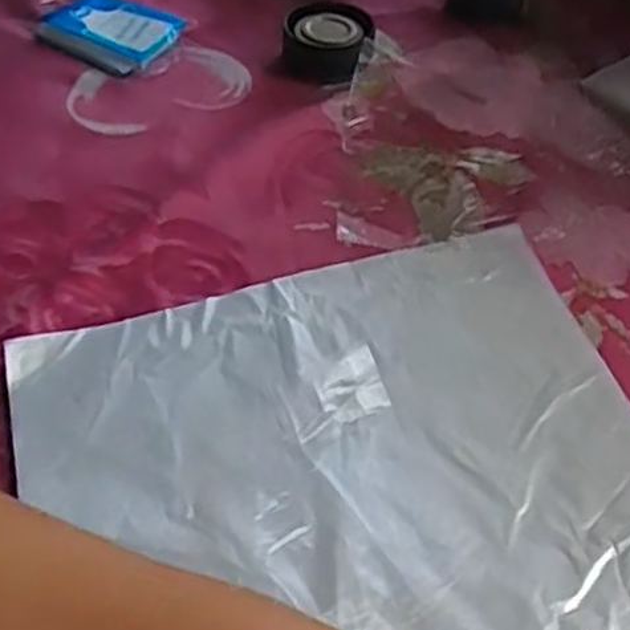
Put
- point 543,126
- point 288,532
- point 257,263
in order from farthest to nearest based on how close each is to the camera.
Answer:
point 543,126
point 257,263
point 288,532

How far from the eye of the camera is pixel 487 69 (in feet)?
2.158

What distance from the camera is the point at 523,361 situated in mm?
491

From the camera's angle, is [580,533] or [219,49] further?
[219,49]

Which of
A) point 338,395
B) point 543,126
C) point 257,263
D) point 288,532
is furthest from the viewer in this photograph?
point 543,126

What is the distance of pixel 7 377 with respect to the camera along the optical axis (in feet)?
1.528

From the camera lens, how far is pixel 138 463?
17.22 inches

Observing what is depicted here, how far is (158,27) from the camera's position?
2.159ft

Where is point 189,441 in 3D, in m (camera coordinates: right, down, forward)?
(-0.060, 0.060, 0.448)

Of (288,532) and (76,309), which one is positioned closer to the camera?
(288,532)

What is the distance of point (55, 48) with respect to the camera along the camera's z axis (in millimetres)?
646

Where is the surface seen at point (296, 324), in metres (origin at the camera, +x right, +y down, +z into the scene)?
(-0.010, 0.005, 0.493)

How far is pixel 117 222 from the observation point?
54.5cm

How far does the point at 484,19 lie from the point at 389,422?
0.381 meters

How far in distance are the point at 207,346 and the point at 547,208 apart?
23.3cm

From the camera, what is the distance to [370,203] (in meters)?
0.566

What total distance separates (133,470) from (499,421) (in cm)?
18.1

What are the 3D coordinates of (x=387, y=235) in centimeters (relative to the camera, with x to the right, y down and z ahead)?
(4.4, -4.8, 54.7)

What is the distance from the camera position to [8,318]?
497 millimetres

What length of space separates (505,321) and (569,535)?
12.7 cm

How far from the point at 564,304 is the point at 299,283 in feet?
0.502

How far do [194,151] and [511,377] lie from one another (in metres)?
0.248

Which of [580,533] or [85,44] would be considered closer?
[580,533]
